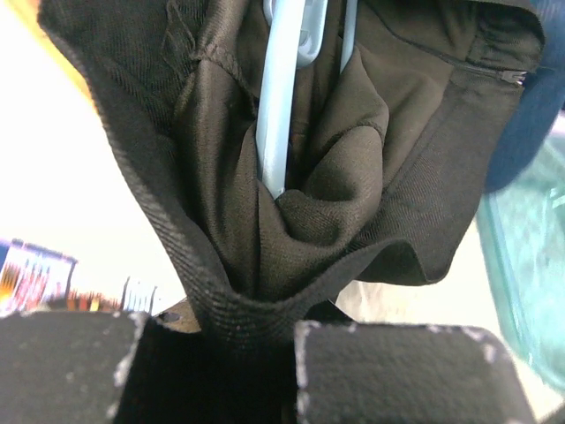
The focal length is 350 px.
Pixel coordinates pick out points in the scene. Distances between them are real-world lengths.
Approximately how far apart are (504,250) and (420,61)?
0.46 metres

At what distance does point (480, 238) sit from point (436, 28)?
1.439 ft

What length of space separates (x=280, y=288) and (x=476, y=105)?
0.650 feet

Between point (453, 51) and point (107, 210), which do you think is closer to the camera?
point (453, 51)

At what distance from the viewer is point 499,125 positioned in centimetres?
21.8

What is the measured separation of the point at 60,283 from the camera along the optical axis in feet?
1.75

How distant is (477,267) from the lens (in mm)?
543

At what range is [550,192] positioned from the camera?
0.58 meters

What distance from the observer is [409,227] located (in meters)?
0.18

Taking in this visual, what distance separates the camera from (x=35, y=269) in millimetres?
543

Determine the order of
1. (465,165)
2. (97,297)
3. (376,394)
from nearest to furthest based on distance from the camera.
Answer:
1. (376,394)
2. (465,165)
3. (97,297)

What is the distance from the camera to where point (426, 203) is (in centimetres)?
18.4

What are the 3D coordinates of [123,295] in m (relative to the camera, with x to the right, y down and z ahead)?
(-0.242, 0.124, 0.526)

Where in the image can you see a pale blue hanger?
[287, 88]

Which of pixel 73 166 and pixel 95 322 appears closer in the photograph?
pixel 95 322

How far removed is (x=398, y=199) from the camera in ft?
0.60

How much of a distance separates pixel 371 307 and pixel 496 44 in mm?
398

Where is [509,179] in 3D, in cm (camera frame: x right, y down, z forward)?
(24.3, -3.7, 36.4)
